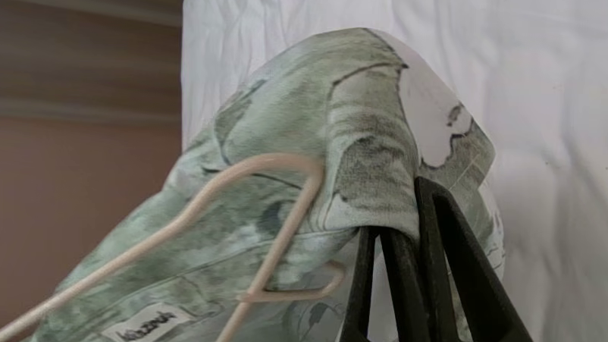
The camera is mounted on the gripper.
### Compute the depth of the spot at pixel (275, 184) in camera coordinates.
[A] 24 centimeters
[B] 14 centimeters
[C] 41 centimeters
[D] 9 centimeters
B

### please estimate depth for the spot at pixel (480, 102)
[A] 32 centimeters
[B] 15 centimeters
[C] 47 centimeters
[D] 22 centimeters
A

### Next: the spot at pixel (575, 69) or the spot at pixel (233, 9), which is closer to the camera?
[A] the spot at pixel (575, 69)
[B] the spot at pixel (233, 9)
A

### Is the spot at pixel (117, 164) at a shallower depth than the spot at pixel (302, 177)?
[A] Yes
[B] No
B

